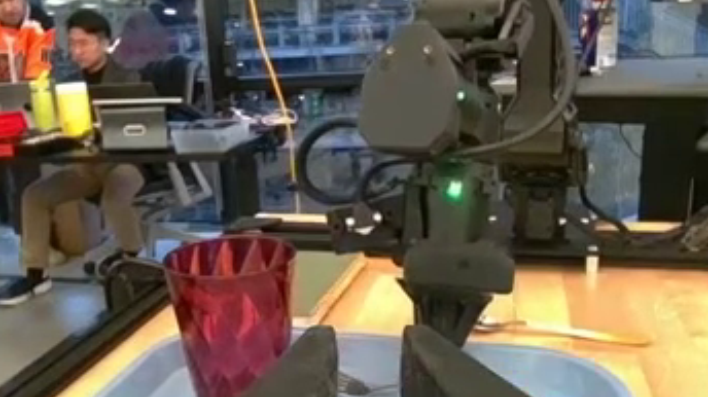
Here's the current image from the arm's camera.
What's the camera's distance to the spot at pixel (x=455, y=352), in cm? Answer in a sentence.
The camera is separated from the spot at pixel (x=455, y=352) by 9.4 cm.
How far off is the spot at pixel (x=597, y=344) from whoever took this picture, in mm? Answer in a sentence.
The camera is separated from the spot at pixel (x=597, y=344) by 558 mm.
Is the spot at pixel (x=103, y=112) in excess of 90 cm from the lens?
Yes
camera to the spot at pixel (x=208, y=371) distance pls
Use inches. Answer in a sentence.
In this image, the depth of the spot at pixel (x=208, y=371) is roughly 17.2 in.
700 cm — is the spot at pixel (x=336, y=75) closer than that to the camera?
Yes
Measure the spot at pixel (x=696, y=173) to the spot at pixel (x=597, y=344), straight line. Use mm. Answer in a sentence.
Going straight from the spot at pixel (x=696, y=173) to the spot at pixel (x=597, y=344) covers 736 mm.
